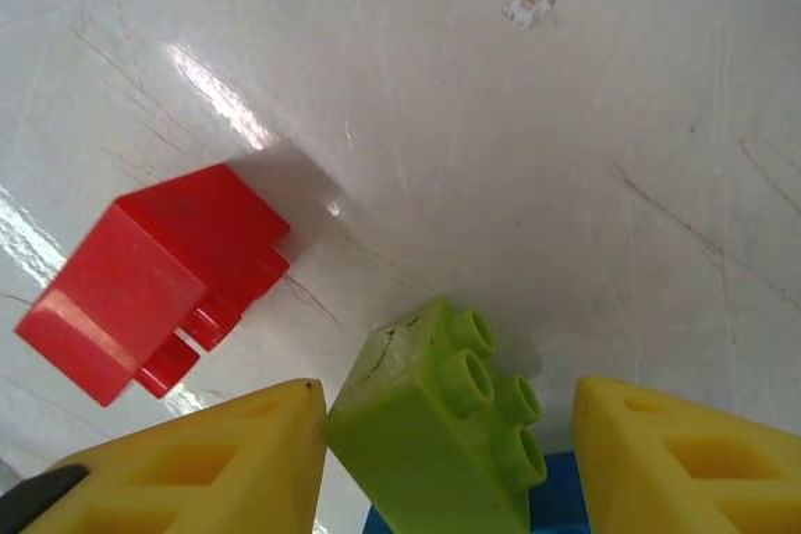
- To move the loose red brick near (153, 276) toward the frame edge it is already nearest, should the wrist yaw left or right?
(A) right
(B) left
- (A) right
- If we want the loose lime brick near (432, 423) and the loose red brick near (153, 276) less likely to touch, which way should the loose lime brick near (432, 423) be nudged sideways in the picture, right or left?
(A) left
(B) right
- (B) right
